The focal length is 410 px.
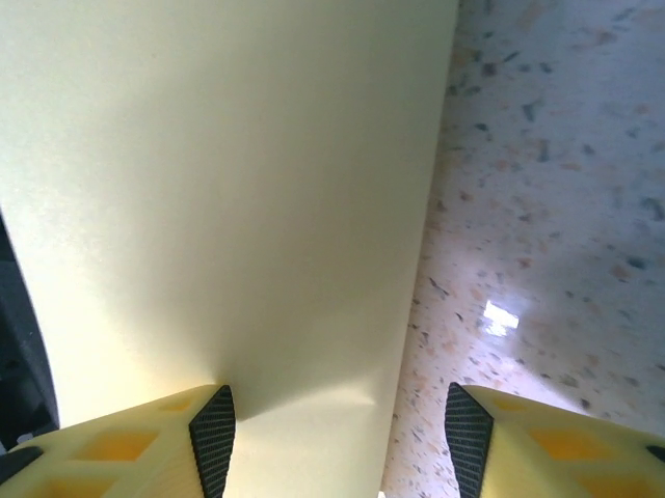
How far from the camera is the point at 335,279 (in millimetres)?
96

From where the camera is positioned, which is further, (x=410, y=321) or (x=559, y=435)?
(x=410, y=321)

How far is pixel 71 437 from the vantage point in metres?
0.066

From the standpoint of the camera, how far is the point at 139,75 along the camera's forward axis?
0.073 metres

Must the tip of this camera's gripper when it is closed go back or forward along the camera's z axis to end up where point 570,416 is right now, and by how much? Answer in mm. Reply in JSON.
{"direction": "back", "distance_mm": 22}

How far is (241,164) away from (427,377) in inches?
3.29

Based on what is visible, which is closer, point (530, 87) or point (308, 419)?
point (530, 87)

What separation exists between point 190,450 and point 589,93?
0.096 m

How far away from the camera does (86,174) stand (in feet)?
0.258

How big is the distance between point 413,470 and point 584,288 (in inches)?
3.57

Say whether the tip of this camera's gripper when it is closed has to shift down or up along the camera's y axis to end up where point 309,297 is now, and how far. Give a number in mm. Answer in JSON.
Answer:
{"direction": "up", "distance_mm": 24}

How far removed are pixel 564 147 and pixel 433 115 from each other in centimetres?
2.7

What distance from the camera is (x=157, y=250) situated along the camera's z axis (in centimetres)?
8.6

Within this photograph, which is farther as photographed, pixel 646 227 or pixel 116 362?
pixel 116 362

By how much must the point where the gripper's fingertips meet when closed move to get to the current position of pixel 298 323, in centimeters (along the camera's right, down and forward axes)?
(-1.0, -1.8, 0.5)

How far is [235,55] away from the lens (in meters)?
0.074

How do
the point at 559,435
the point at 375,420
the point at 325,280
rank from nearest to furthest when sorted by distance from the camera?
1. the point at 559,435
2. the point at 325,280
3. the point at 375,420

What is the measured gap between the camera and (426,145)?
0.093 meters

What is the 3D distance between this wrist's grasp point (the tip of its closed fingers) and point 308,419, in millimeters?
23

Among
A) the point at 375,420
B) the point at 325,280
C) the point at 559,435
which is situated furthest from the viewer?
the point at 375,420

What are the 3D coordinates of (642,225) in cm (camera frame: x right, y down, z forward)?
(5.7, -0.5, 7.5)

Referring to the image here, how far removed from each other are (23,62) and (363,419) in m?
0.112

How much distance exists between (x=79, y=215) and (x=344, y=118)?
0.188ft

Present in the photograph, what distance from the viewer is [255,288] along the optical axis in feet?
0.302

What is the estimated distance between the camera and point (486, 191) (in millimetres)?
94

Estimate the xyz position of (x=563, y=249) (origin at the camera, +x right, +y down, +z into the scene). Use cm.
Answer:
(4.9, -0.1, 8.6)

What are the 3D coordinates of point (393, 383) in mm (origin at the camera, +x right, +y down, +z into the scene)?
(18, 39, 121)
